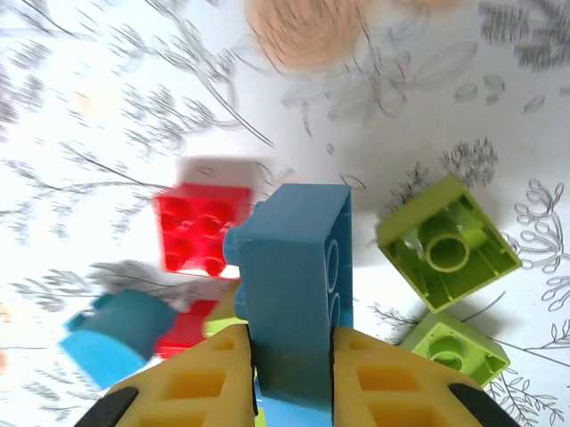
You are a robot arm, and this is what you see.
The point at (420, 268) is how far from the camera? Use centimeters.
12.4 centimeters.
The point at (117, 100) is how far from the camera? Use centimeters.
13.6 centimeters.
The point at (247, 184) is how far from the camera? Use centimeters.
13.8 centimeters.
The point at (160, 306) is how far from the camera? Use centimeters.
16.3 centimeters.
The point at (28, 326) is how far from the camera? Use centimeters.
19.0 centimeters.
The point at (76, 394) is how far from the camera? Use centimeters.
20.2 centimeters.
